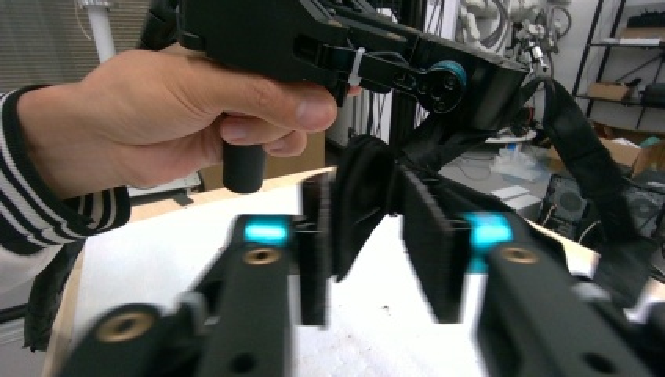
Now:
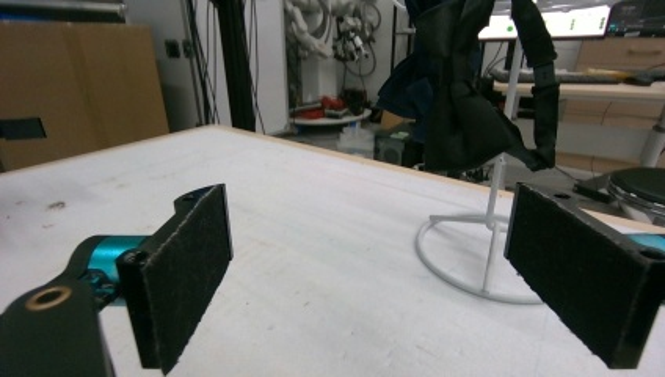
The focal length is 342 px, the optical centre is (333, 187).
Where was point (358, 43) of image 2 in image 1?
[537, 54]
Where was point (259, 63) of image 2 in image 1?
hidden
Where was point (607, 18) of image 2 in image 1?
out of view
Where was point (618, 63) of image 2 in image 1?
out of view
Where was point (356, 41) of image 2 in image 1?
[535, 52]
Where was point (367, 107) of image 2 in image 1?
[532, 128]
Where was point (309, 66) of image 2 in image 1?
hidden
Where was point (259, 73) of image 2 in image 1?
hidden
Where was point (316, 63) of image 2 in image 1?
hidden
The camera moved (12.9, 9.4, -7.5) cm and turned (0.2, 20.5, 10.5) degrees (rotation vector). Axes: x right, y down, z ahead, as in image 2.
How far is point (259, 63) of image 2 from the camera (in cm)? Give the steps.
Match in image 1: hidden, so can't triangulate
Depth by eye ≈ 238.1 cm
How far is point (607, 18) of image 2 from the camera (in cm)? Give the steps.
Match in image 1: out of view, so can't triangulate
Depth by eye ≈ 134.8 cm
